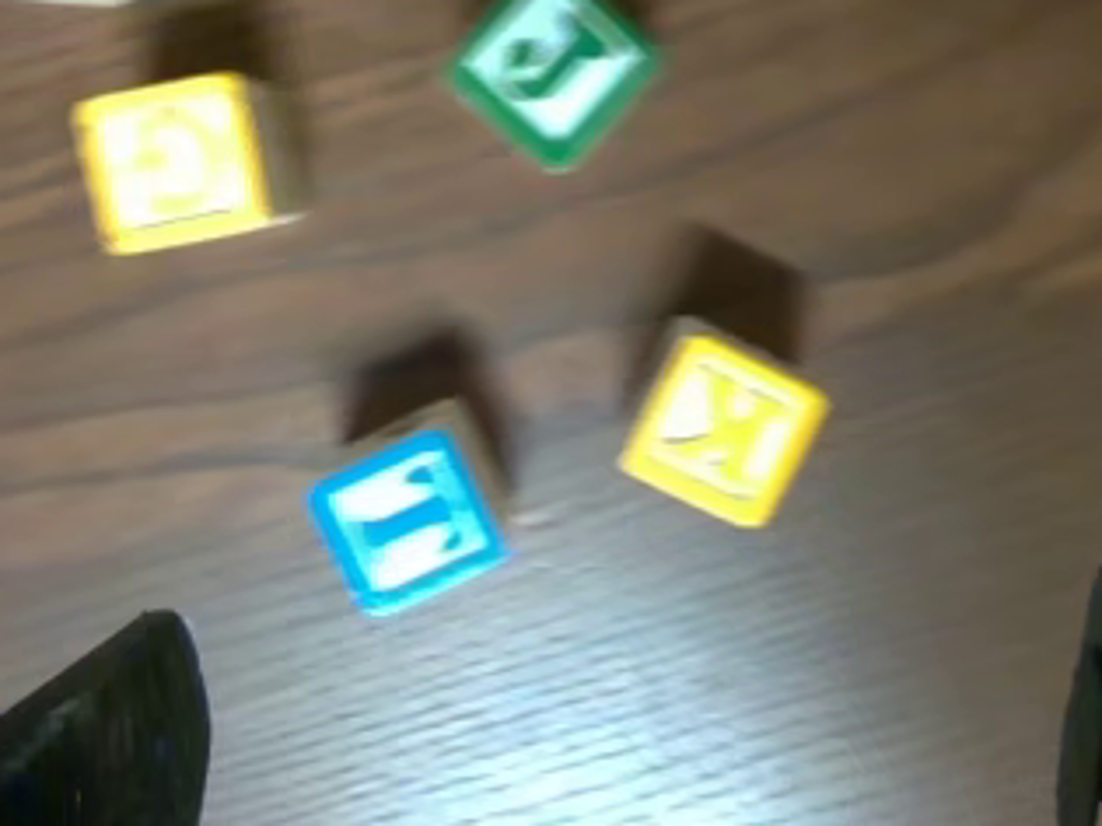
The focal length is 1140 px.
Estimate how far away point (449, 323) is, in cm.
25.1
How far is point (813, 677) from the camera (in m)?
0.260
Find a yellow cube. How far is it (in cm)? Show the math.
Position in the image: (736, 411)
Endpoints: (652, 394), (800, 464)
Size in the image = √((800 - 652)² + (464 - 394)²) = 164 px
Actual size ≈ 3.2 cm
Depth = focal length × actual size / size in the image = 1140 × 3.2 / 164 = 22.2 cm
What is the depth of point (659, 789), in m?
0.261
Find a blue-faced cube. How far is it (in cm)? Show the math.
Position in the image: (400, 509)
Endpoints: (376, 438), (450, 586)
Size in the image = √((450 - 376)² + (586 - 438)²) = 165 px
Actual size ≈ 3.2 cm
Depth = focal length × actual size / size in the image = 1140 × 3.2 / 165 = 22.1 cm
